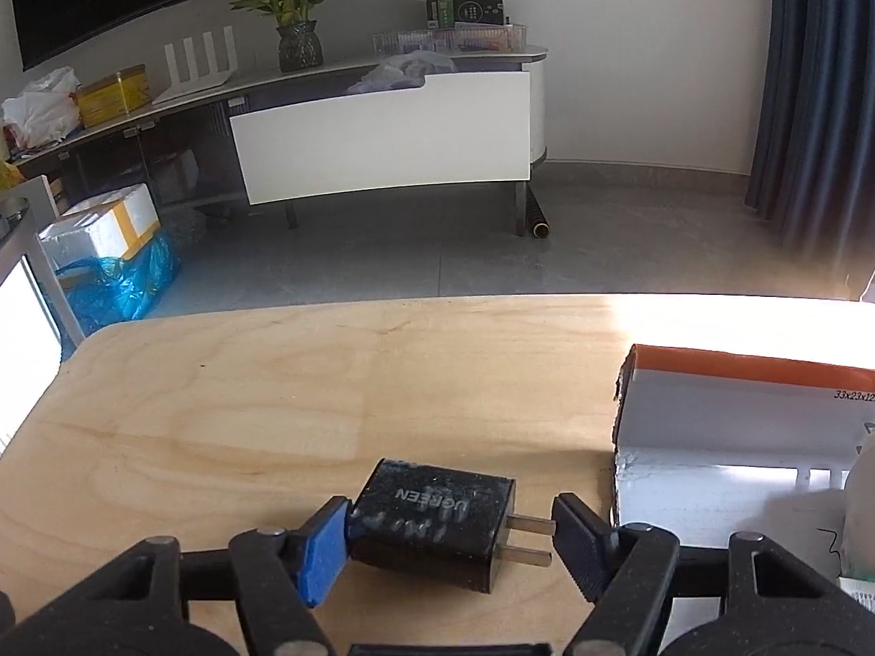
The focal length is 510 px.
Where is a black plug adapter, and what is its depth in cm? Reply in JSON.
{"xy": [421, 520], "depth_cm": 12.4}
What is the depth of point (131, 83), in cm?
101.1
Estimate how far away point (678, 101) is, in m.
1.171
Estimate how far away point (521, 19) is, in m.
1.056
